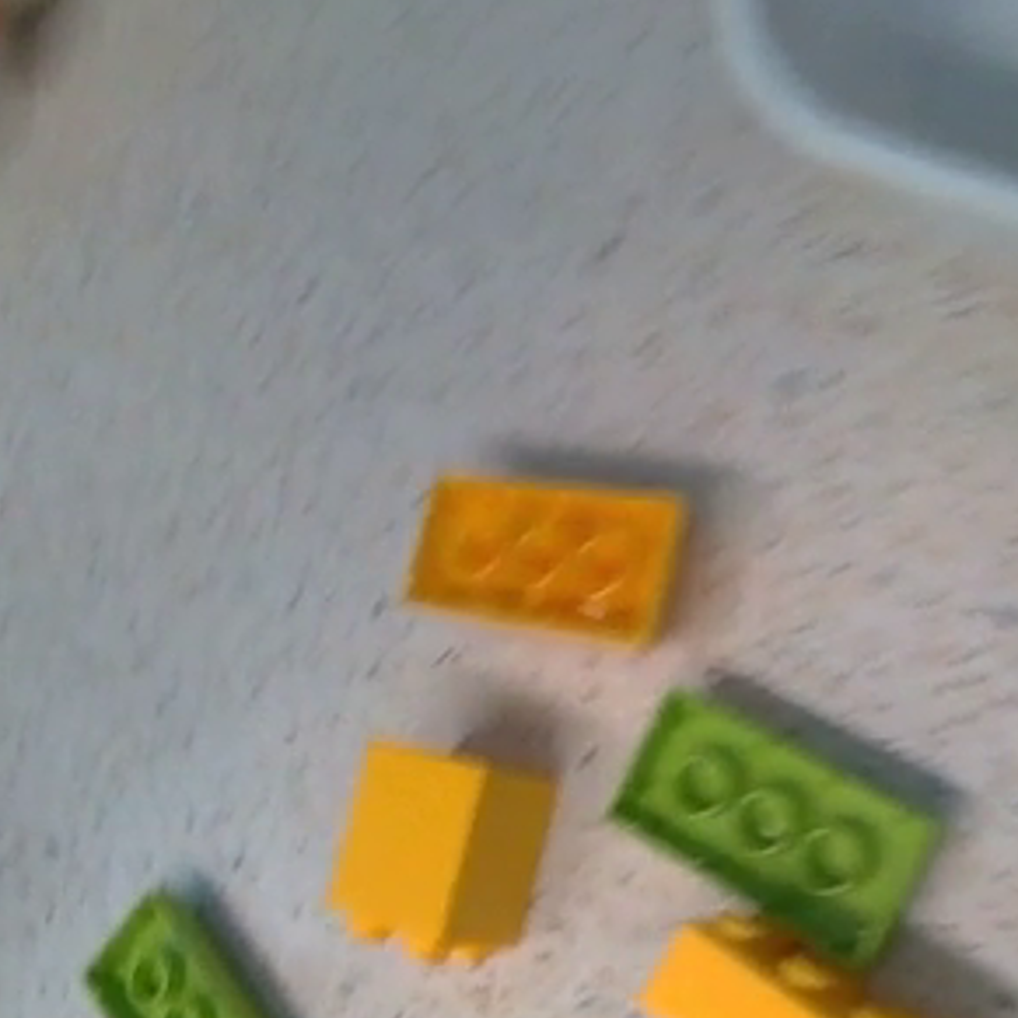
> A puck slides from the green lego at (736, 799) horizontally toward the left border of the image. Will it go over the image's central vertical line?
yes
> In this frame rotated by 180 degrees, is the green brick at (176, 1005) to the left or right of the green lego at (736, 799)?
right
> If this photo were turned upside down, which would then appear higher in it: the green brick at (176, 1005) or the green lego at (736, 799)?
the green brick
